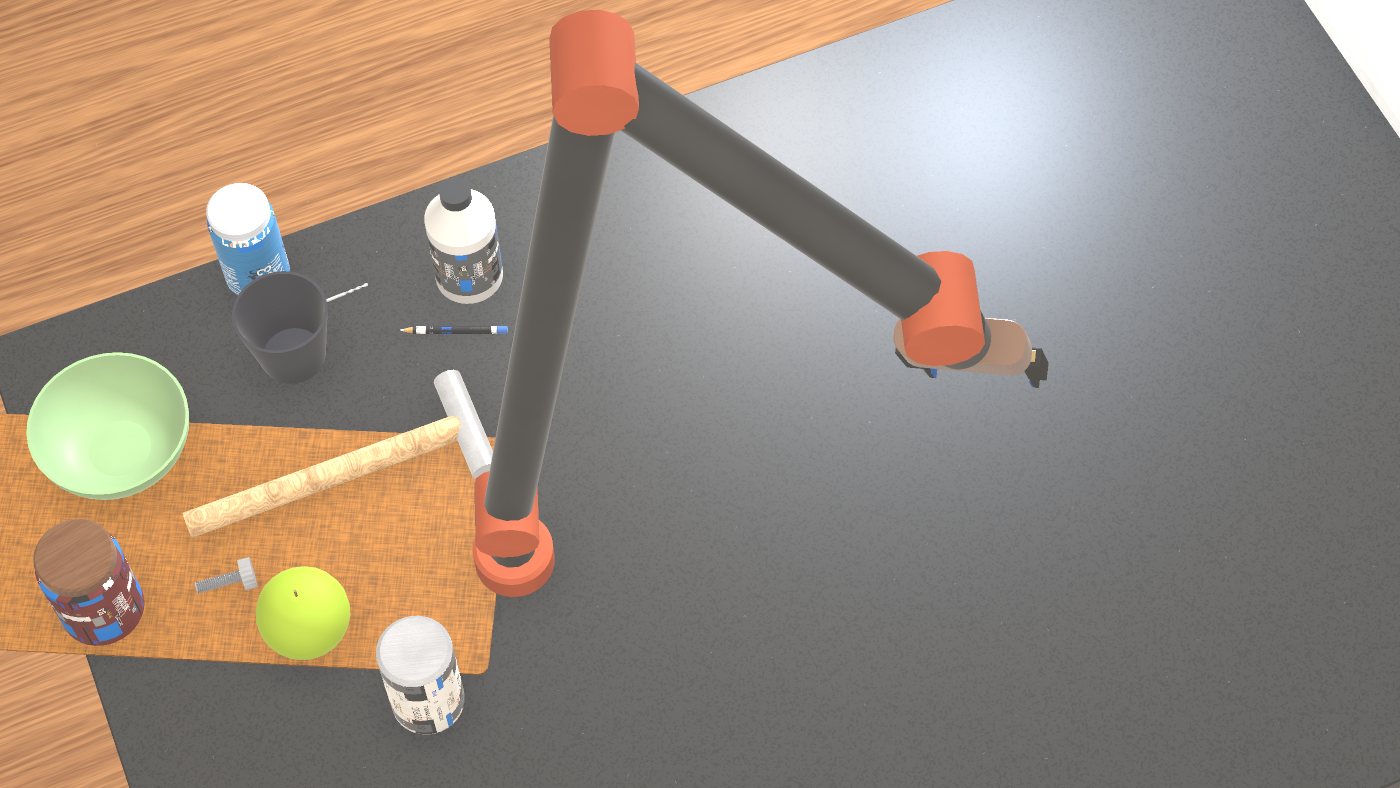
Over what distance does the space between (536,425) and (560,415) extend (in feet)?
1.16

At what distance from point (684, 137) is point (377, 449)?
771 millimetres

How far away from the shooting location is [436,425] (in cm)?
228.1

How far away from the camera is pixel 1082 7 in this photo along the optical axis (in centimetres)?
255.1

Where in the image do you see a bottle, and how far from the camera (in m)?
(463, 243), 2.285 m

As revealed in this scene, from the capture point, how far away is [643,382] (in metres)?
2.33

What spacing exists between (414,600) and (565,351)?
435mm

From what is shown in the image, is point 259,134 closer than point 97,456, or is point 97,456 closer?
point 97,456

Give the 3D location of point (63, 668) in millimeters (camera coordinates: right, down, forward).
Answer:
(-759, 327, 2865)

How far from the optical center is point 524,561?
2.20 meters

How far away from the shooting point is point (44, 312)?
10.185 ft

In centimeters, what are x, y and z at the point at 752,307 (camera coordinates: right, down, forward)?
(5.2, -8.5, 237.4)

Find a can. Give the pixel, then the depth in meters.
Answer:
[420,674], 2.054 meters

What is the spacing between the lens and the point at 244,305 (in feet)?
7.54

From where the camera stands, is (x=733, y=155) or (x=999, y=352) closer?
(x=733, y=155)

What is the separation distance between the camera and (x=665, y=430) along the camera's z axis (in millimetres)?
2308

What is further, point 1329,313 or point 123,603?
point 1329,313

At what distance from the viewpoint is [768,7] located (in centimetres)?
333.6

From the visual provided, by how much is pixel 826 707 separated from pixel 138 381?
729mm
